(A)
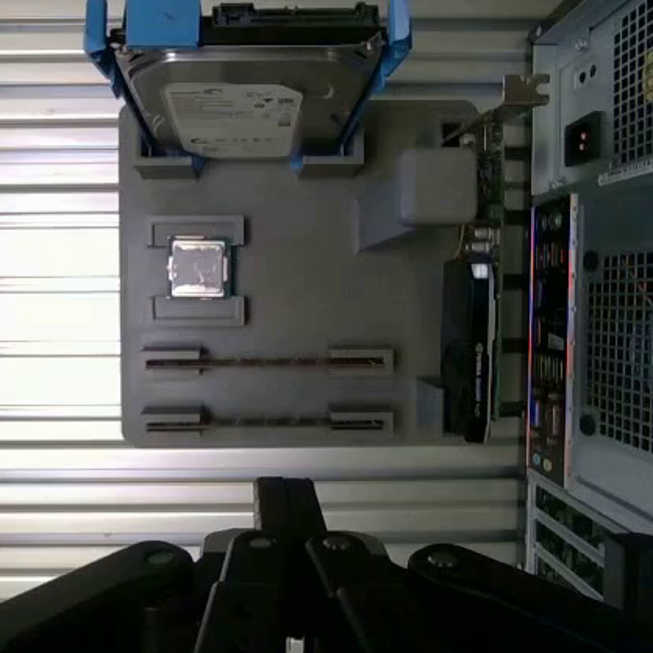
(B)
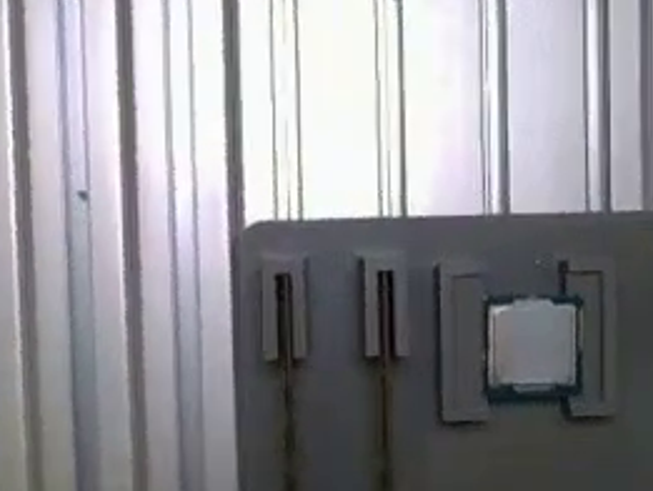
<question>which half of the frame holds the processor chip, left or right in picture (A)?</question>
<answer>left</answer>
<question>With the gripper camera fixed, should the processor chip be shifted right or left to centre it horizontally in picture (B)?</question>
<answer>left</answer>
